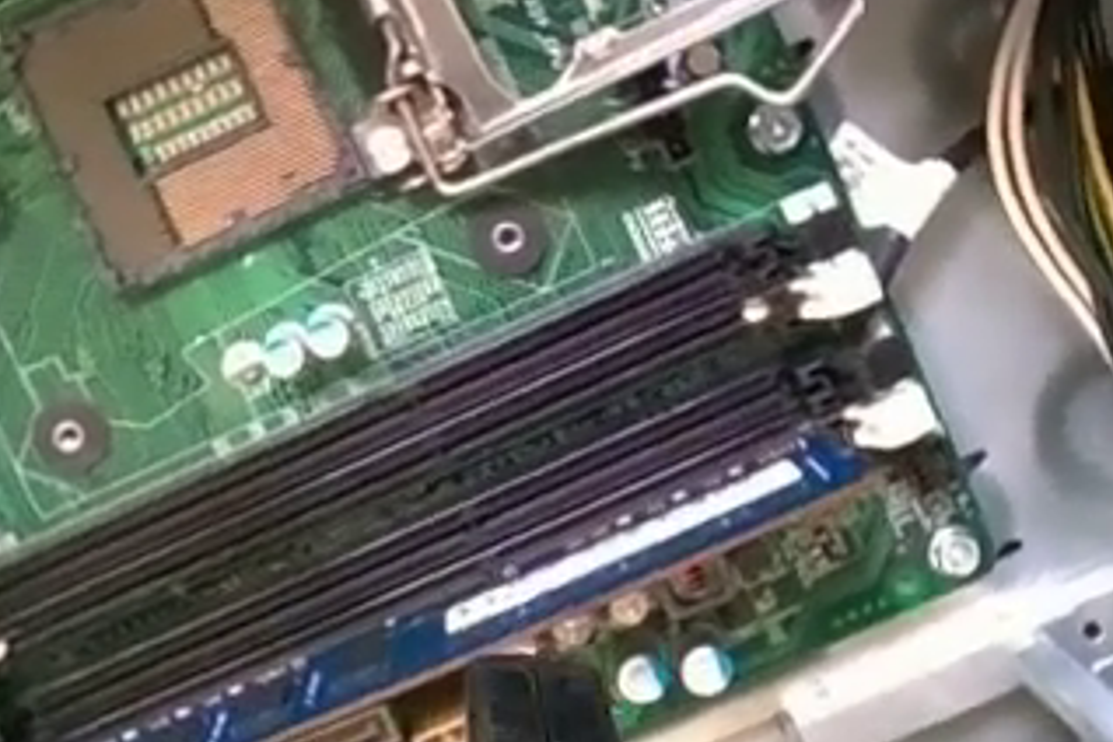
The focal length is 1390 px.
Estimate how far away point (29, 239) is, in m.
0.21
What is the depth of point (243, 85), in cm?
20.6
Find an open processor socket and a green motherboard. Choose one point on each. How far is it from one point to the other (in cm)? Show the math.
Open processor socket: at (187, 120), depth ≈ 20.8 cm
Green motherboard: at (187, 306), depth ≈ 21.2 cm
Gap across the image ≈ 2.8 cm
Depth gap = 21.2 − 20.8 = 0.4 cm
Distance = √(gap across the image² + depth gap²) = √(2.8² + 0.4²) = 2.8 cm
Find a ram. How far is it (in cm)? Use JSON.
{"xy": [435, 624], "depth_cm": 19.7}
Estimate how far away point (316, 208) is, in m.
0.21
